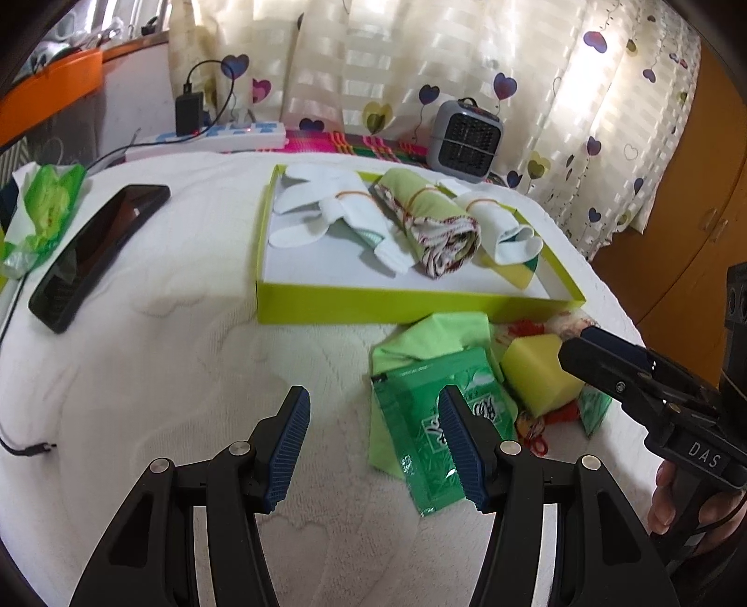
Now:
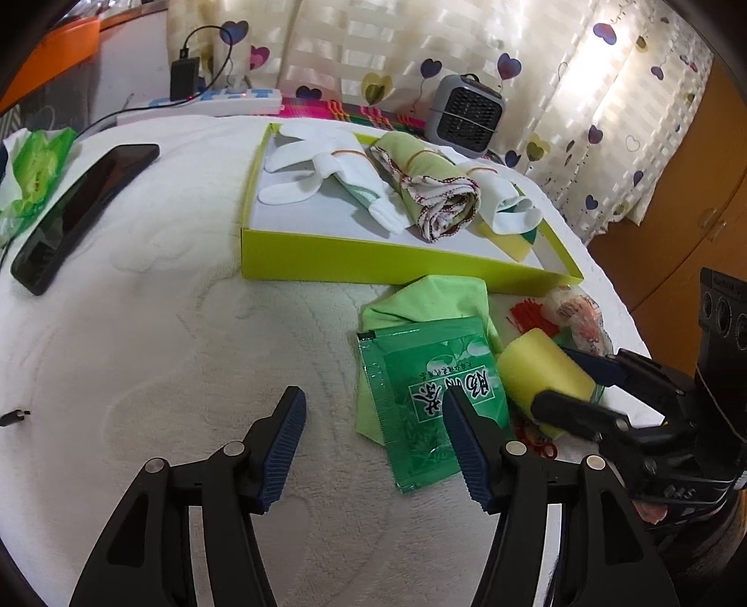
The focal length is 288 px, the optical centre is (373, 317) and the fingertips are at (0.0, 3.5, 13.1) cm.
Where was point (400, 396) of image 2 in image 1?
[414, 430]
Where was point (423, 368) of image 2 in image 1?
[433, 402]
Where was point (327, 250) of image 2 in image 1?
[336, 299]
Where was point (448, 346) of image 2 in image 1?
[455, 379]
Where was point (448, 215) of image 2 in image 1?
[451, 253]
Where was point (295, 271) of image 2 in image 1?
[308, 315]
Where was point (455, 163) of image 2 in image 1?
[456, 196]
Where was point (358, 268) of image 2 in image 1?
[367, 311]
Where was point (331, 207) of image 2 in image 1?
[339, 249]
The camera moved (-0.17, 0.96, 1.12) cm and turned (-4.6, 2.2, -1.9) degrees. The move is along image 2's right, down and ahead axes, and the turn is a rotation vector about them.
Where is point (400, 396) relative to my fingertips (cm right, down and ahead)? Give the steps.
In image 1: (414, 430)
Lens distortion: small
Without the rotation = (414, 430) rotated by (4.6, -2.2, 1.9) degrees = (399, 405)
Disparity in y = 405 - 396 = 9 px, too small to triangulate
Depth ~ 13.0 cm
Right of the camera ~ 1.3 cm
Down from the camera ~ 3.7 cm
Offset = (right, down, depth) - fingertips = (1.3, 3.7, 13.0) - (0.0, 3.5, 13.1) = (1.3, 0.2, -0.1) cm
Is that point where the fingertips would close? yes
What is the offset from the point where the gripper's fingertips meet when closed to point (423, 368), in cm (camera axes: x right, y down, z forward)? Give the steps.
In image 1: (433, 402)
Lens distortion: too large to triangulate
Depth ~ 13.6 cm
Right of the camera = (x - centre x) * depth / focal length = (423 - 373) * 13.6 / 288 = 2.4 cm
Down from the camera = (y - centre y) * depth / focal length = (368 - 317) * 13.6 / 288 = 2.4 cm
Offset = (right, down, depth) - fingertips = (2.4, 2.4, 13.6) - (0.0, 3.5, 13.1) = (2.4, -1.1, 0.5) cm
Is that point where the fingertips would close? maybe
